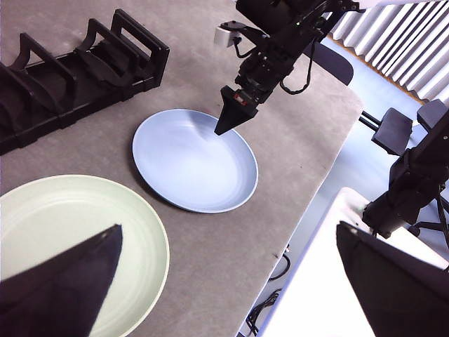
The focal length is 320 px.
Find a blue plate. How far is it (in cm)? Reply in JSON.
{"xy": [203, 171], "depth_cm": 50.0}
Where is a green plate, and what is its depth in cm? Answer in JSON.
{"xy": [52, 213], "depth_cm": 36.6}
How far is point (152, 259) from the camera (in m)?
0.373
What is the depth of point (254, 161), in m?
0.536
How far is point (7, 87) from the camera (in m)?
0.433
